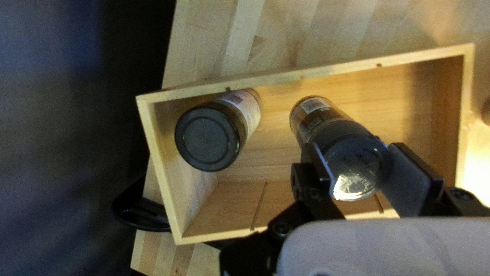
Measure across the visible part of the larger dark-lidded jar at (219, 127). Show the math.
Actual size ≈ 5.0 cm
Endpoints: (208, 101), (234, 159)
Apparent size = √((234 - 208)² + (159 - 101)²) = 64 px
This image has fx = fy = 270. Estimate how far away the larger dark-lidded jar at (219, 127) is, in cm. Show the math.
Distance from the camera = focal length × actual size / apparent size = 270 × 5.0 / 64 = 21.1 cm
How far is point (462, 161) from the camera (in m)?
0.241
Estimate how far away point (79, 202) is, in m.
0.492
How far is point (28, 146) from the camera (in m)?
0.365
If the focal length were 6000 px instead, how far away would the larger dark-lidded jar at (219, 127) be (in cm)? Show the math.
Distance from the camera = focal length × actual size / apparent size = 6000 × 5.0 / 64 = 468.8 cm
